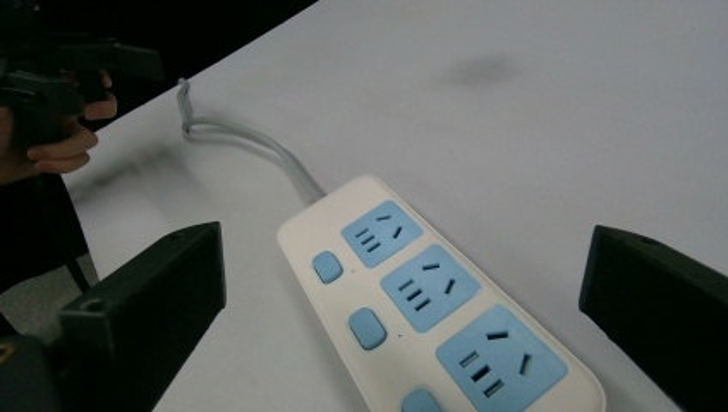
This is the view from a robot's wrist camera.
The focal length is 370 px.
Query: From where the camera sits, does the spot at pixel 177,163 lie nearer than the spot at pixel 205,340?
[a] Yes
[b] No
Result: [b]
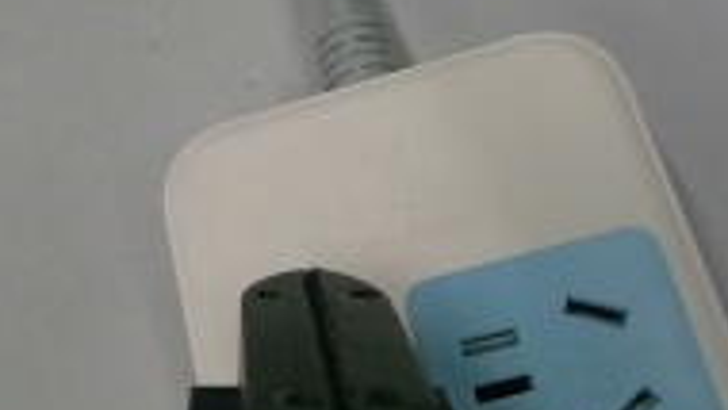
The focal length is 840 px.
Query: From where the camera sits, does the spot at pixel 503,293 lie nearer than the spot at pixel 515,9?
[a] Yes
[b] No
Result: [a]
